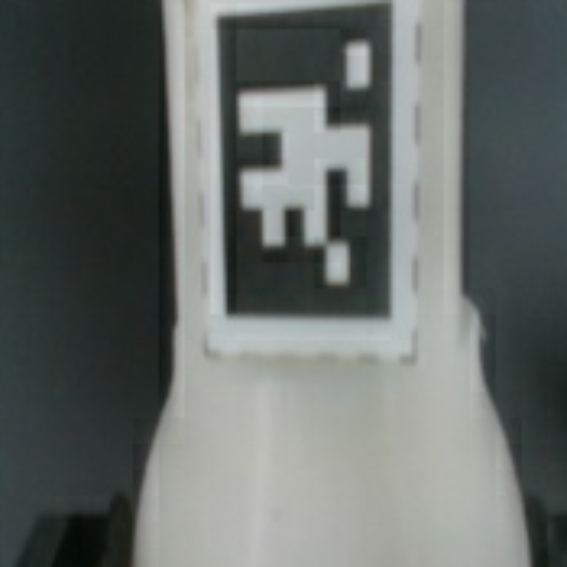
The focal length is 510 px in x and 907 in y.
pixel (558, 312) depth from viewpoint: 112 mm
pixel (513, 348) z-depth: 113 mm
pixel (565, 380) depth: 114 mm
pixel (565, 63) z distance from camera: 108 mm
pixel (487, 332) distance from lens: 113 mm
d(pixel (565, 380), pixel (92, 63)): 111 mm
